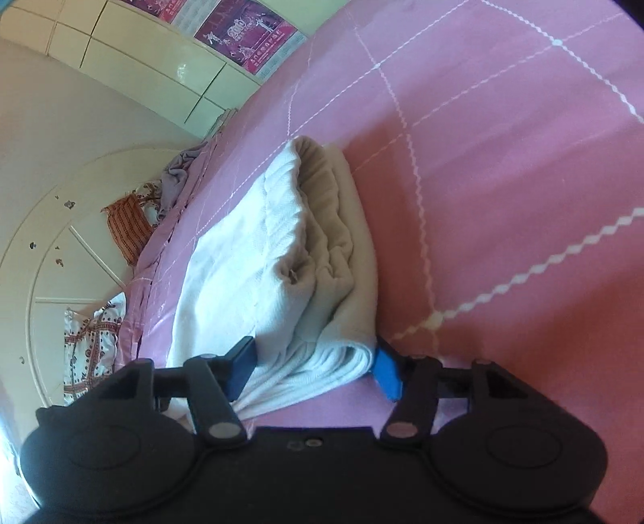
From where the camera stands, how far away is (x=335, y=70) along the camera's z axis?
1.412 ft

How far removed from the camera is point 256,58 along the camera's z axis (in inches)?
55.46

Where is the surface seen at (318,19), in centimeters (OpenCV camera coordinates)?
(0.1, -144.7, 121.5)

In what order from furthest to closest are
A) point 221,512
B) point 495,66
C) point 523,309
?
point 495,66
point 523,309
point 221,512

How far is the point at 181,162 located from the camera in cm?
123.2

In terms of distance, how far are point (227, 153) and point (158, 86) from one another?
134.1cm

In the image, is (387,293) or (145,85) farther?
(145,85)

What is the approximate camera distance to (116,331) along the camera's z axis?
79.5 centimetres

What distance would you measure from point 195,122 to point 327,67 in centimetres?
169.8

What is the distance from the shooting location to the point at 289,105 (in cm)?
52.6

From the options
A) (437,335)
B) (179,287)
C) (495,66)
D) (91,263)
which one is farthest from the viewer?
(91,263)

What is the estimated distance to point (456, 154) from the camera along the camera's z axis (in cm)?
17.6

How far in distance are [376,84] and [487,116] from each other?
0.188 metres

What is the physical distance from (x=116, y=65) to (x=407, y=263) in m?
2.223

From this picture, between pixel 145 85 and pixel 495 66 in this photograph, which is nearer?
pixel 495 66

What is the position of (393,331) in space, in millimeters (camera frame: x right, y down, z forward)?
(42, 30, 162)

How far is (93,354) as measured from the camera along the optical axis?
73.0 centimetres

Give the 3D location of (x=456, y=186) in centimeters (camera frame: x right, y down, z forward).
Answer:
(8.6, -5.6, 16.6)

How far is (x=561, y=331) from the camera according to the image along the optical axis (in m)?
0.092

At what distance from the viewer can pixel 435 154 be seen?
191 mm

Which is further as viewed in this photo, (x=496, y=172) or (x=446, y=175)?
(x=446, y=175)

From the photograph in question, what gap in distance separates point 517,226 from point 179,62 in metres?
2.035

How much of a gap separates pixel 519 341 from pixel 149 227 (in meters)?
1.381
